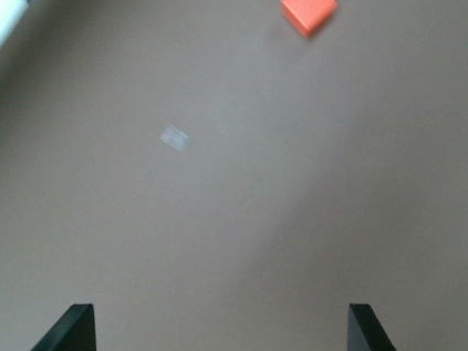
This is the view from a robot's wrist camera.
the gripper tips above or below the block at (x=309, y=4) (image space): below
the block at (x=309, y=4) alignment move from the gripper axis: right: 8.2 cm / up: 20.9 cm
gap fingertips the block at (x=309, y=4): 44.3 cm
